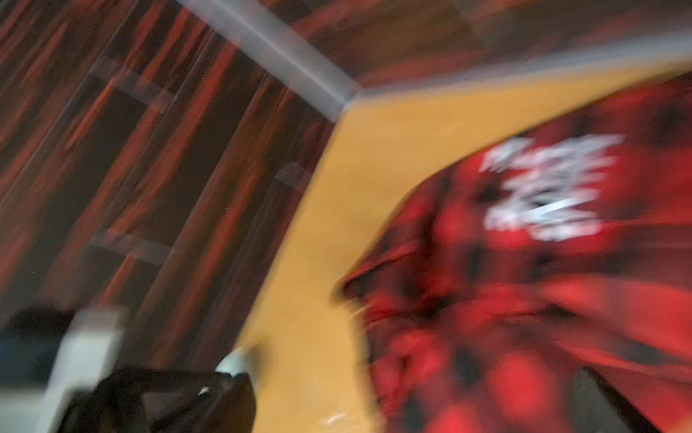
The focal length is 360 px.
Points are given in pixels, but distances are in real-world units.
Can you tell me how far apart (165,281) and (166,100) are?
0.304m

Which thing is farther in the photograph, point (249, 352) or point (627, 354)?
point (249, 352)

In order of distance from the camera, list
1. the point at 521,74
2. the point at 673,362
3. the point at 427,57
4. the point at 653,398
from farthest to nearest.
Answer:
the point at 427,57 > the point at 521,74 > the point at 653,398 > the point at 673,362

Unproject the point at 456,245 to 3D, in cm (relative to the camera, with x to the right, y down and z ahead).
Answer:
(12.4, 3.0, 38.8)

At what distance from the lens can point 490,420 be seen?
311mm

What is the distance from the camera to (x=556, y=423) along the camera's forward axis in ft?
0.890

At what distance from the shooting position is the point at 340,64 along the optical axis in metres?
0.662

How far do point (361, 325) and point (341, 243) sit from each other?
0.170 metres

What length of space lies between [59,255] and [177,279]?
0.169 meters

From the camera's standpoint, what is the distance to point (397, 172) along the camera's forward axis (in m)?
0.543

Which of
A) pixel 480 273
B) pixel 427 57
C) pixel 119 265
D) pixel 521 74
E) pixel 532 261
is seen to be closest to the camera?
pixel 532 261

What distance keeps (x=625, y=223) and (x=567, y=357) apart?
115 millimetres

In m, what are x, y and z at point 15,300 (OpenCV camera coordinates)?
(-0.476, 0.110, 0.639)

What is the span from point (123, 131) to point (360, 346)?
0.523 meters

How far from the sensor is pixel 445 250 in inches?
15.60

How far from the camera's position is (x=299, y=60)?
0.722 m

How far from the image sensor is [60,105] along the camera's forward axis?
2.053 feet

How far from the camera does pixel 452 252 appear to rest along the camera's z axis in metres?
0.391

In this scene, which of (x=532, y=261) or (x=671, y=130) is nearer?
(x=671, y=130)

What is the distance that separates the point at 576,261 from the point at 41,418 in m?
0.340

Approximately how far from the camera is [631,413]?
0.229 ft

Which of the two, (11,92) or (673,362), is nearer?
(673,362)

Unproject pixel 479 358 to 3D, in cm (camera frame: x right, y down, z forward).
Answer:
(12.6, 12.3, 33.2)
